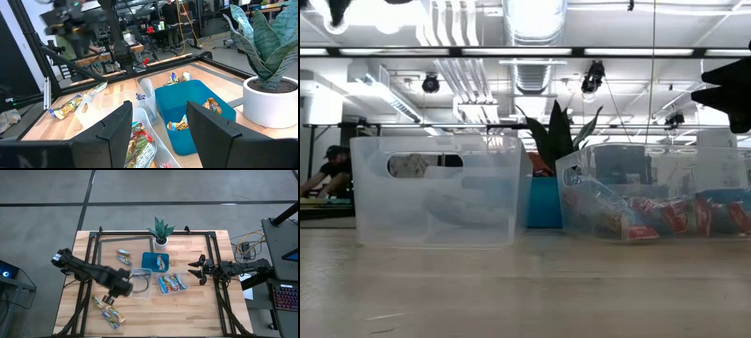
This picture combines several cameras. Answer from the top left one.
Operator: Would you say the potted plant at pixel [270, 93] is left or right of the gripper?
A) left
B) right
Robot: B
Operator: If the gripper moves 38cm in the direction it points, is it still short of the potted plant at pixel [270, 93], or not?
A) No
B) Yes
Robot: A
